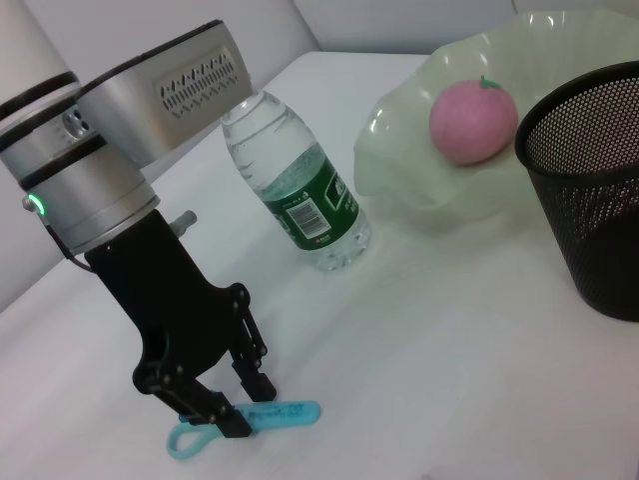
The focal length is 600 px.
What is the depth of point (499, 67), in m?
0.51
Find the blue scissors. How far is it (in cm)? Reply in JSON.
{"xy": [271, 416], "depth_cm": 39.1}
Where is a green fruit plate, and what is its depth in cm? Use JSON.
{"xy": [399, 170], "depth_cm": 48.9}
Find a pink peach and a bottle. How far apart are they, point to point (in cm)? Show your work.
Pink peach: pixel (474, 122), depth ≈ 44.4 cm
Bottle: pixel (301, 184), depth ≈ 42.7 cm
Offset in the image plane ≈ 13.5 cm
Depth offset = 44.4 − 42.7 = 1.7 cm
Straight-line distance = √(offset in the image plane² + depth offset²) = √(13.5² + 1.7²) = 13.6 cm
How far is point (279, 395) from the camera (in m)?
0.41
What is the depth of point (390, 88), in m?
0.66
